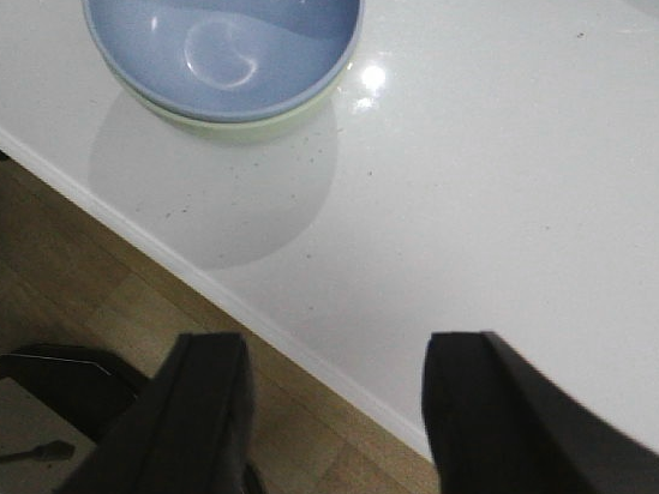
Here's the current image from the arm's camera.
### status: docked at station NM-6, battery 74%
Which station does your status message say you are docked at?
Station NM-6

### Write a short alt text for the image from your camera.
A bowl near the edge of a glossy tabletop, seen from above a robot gripper.

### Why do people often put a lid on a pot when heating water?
A lid keeps heat and steam in, so the water boils sooner.

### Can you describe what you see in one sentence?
My two dark gripper fingers are over the edge of a shiny white table with a blue bowl sitting in a pale green one, and a wood-look floor is visible below.

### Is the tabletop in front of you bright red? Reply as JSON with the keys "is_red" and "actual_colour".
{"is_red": false, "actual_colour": "white"}

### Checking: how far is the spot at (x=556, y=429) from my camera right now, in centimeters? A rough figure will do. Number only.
8

